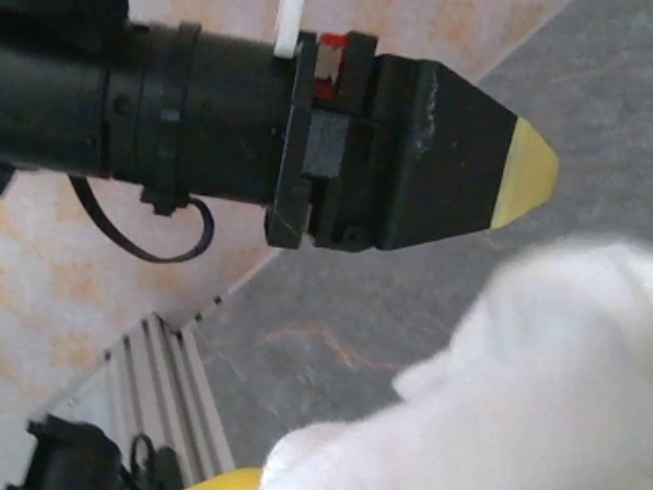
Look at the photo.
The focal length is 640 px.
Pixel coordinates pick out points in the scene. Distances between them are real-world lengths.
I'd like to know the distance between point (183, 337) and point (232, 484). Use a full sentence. Point (232, 484) lies at a distance from point (183, 337) of about 62.2 cm.
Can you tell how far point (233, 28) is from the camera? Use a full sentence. From where the picture was taken, point (233, 28) is about 63.0 cm away.
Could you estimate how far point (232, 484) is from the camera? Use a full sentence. The z-distance from the camera to point (232, 484) is 8.3 cm.
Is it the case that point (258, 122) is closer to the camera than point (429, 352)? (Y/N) Y.
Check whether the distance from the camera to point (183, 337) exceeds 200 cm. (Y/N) N.
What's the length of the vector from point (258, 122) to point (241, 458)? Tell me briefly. Straight-line distance, point (258, 122) to point (241, 458): 36.8 cm.
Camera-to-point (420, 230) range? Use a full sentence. Point (420, 230) is at a depth of 20.8 cm.
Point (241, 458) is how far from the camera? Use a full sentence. From the viewpoint of this photo, point (241, 458) is 49.9 cm away.
